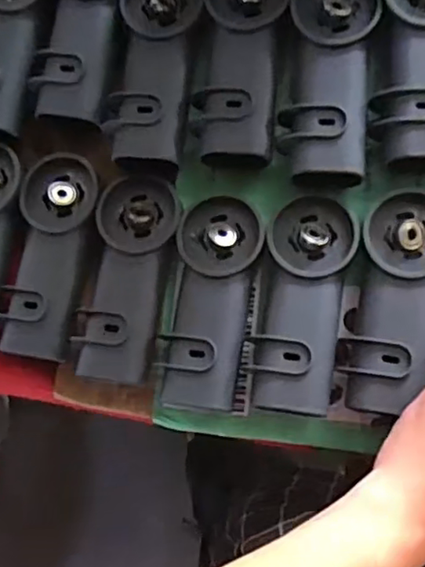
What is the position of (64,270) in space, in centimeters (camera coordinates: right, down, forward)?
(-11.7, -1.0, 48.6)

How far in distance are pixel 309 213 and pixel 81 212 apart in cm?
18.0

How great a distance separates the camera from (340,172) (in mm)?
445

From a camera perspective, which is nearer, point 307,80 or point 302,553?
point 302,553

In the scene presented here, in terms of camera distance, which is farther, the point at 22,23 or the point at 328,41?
the point at 22,23

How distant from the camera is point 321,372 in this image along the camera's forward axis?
0.434 metres

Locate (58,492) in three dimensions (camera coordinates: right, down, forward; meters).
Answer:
(-0.329, 0.448, 1.295)

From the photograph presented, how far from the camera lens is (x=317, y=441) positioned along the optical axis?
47.4 centimetres

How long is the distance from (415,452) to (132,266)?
246mm

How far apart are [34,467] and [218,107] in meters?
1.031

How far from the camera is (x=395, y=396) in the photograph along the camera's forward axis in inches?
16.72

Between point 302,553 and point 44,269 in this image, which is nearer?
point 302,553

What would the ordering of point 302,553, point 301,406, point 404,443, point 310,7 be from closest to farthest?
point 302,553, point 404,443, point 301,406, point 310,7

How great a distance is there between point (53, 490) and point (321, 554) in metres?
1.090

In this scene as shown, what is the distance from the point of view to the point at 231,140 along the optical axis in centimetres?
45.8

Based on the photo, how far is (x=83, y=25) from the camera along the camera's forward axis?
0.502 metres

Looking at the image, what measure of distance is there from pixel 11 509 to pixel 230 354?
98.9 cm

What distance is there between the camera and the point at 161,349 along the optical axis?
0.488 meters

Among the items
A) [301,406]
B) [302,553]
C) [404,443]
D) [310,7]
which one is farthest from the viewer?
[310,7]

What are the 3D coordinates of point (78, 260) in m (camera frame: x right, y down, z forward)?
(-0.107, -0.018, 0.491)

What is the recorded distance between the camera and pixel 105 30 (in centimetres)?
49.9

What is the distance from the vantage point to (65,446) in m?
1.303

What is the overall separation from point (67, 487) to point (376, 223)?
106.6 cm
